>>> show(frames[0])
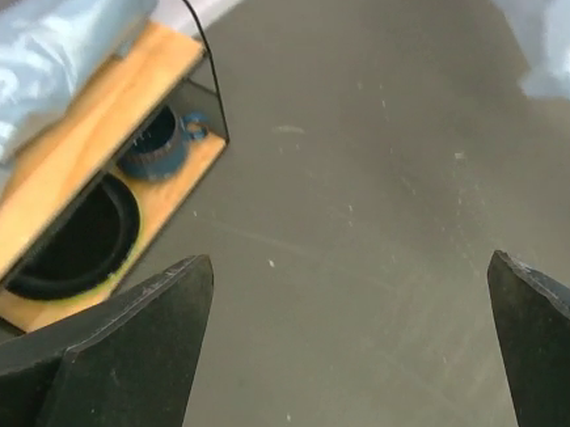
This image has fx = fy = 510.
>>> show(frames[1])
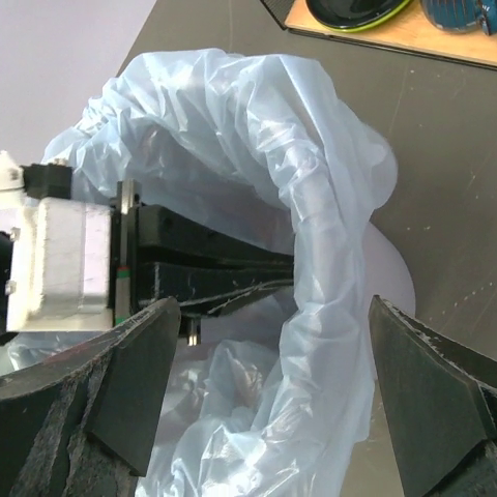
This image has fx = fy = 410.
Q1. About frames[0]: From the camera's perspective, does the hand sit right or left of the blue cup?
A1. right

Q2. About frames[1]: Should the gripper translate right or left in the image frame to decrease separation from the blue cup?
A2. right

